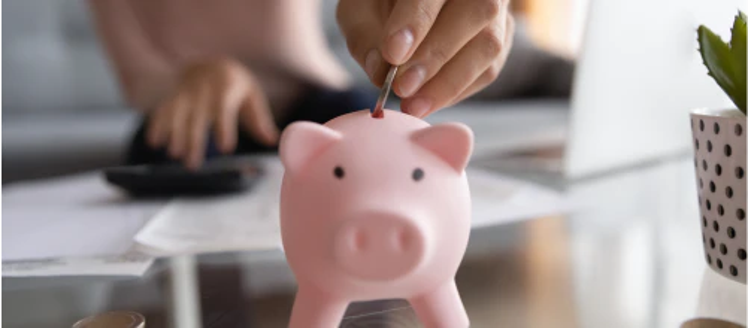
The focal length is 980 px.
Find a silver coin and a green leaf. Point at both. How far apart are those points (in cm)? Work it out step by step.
Silver coin: pixel (385, 90), depth ≈ 40.4 cm
Green leaf: pixel (717, 58), depth ≈ 43.1 cm
Gap in the image plane ≈ 14.7 cm
Depth gap = 43.1 - 40.4 = 2.7 cm
Total distance = √(gap in the image plane² + depth gap²) = √(14.7² + 2.7²) = 14.9 cm
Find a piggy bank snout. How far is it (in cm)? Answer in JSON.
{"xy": [379, 246], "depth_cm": 35.4}
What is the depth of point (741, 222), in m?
0.426
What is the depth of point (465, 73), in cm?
43.6
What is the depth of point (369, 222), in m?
0.352
